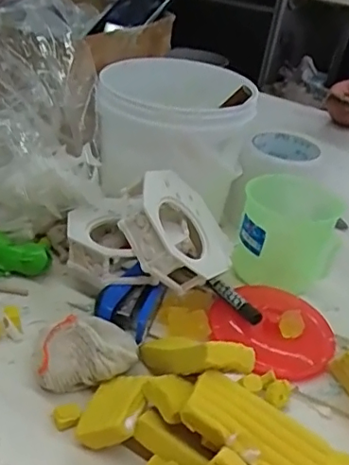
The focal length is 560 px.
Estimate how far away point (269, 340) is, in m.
0.51
